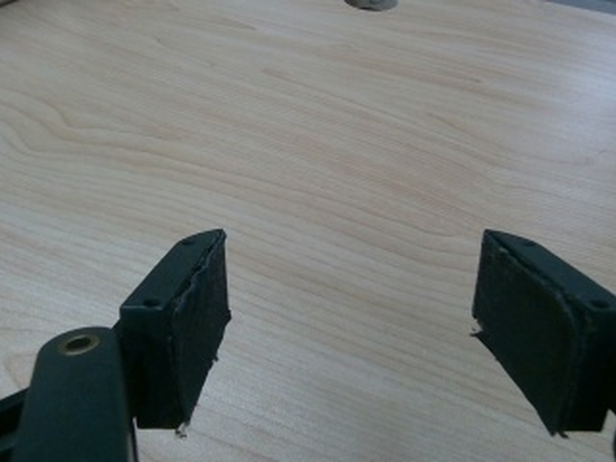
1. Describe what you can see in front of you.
I see a light wood-grain tabletop filling most of the view, with a small round metallic-looking feature near the top edge. Two dark gripper fingers, set apart from each other, reach in from the lower left and lower right. There is nothing between them except the bare surface.
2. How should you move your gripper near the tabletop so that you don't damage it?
Lower the fingers slowly and avoid pressing or dragging them across the surface.
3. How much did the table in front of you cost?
Can't tell from the photo.
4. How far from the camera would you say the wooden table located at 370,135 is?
approximately 0.243 meters
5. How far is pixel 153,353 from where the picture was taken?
approximately 0.069 meters
